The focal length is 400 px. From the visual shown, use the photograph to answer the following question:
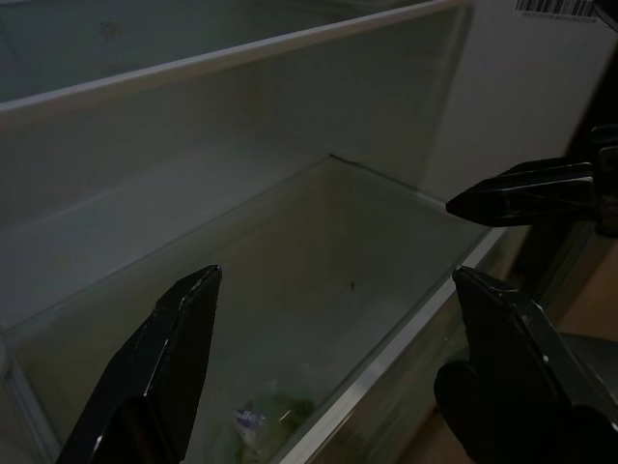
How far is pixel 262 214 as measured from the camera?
485mm

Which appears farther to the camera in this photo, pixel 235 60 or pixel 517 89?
pixel 517 89

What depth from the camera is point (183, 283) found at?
9.4 cm

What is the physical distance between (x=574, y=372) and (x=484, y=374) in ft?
0.077

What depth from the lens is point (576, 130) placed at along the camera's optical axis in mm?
365

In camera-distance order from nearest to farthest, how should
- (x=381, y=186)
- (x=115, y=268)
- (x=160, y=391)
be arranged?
(x=160, y=391)
(x=115, y=268)
(x=381, y=186)

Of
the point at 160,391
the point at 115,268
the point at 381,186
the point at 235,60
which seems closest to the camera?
the point at 160,391

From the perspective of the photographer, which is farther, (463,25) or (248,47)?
(463,25)

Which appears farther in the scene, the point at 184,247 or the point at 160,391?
the point at 184,247

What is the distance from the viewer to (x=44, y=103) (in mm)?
146

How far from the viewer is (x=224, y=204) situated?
0.440 m

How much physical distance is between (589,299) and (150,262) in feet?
1.631

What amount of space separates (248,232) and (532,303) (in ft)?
1.341

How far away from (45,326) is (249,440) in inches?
9.52

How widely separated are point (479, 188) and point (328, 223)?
364 mm

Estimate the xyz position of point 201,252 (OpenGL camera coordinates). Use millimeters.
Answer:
(-121, -24, -417)

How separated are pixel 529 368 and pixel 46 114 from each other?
0.574 feet

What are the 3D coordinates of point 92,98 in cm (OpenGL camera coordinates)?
(-9.0, 5.4, -15.7)

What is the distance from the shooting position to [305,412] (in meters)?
0.454

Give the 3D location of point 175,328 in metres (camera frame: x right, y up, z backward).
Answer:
(-0.028, -0.019, -0.077)

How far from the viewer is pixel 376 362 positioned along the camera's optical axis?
0.320 m

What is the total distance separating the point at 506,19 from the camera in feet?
1.177

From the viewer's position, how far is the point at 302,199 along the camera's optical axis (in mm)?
542
